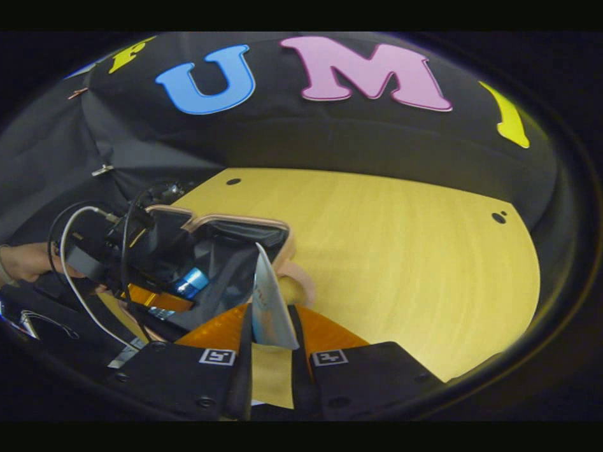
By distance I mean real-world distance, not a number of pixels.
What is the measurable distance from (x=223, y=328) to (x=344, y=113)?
1.778ft

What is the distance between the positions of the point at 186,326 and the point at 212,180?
24.21 inches

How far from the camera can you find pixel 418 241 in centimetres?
36.6

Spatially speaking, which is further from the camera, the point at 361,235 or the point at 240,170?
the point at 240,170

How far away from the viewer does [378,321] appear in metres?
0.242

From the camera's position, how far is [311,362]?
0.063m

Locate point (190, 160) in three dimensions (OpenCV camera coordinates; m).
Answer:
(-0.397, -0.293, 0.587)

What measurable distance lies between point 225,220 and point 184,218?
0.088 metres

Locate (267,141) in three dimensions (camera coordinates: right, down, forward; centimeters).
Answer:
(-9.4, -31.0, 55.0)

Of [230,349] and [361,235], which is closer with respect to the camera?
[230,349]

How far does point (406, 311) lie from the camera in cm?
24.7

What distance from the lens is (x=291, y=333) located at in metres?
0.085

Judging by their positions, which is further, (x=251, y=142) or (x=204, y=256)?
(x=251, y=142)

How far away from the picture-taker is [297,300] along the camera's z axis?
27.2 centimetres

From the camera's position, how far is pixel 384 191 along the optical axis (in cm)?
51.5

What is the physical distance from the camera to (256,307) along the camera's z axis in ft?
0.365

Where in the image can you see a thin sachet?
(268, 303)

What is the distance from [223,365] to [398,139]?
0.585 m
